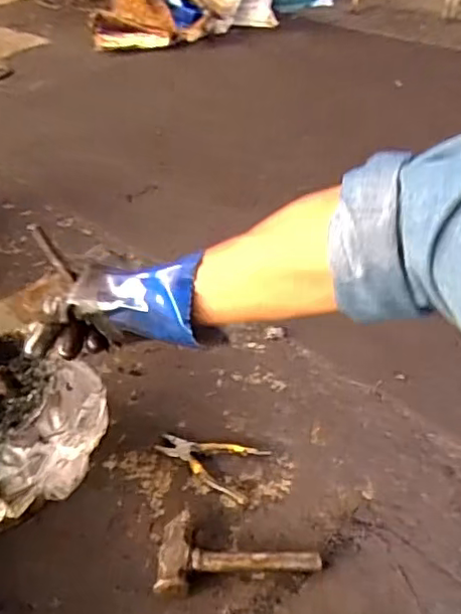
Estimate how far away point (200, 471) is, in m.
0.998
